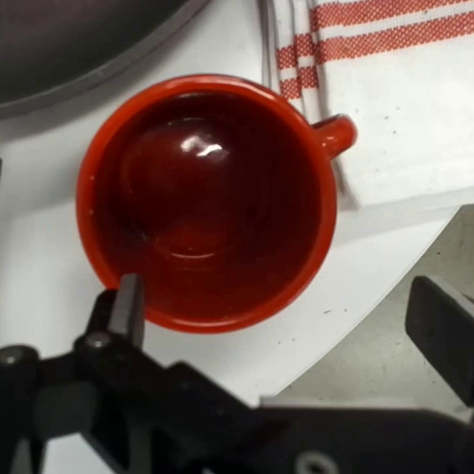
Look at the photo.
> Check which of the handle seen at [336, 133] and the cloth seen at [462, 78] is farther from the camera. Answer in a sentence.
When the handle seen at [336, 133] and the cloth seen at [462, 78] are compared by camera distance, the farther is the cloth.
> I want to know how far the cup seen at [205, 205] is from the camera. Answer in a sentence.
Measured from the camera, the cup seen at [205, 205] is 24.1 centimetres away.
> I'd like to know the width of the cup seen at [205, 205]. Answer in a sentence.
The width across the cup seen at [205, 205] works out to 9.0 centimetres.
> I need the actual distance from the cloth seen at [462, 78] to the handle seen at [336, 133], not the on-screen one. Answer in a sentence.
The Euclidean distance from the cloth seen at [462, 78] to the handle seen at [336, 133] measures 8.9 centimetres.
